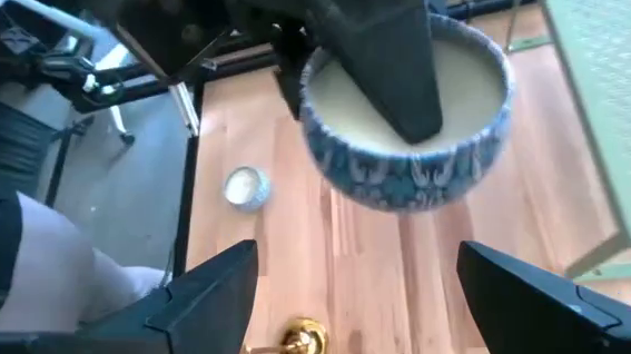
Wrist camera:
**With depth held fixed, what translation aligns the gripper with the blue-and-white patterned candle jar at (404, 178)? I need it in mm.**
Right 9 mm, up 25 mm

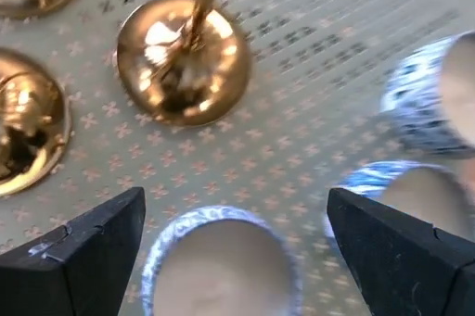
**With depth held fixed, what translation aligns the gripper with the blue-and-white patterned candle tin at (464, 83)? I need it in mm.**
Right 142 mm, up 33 mm

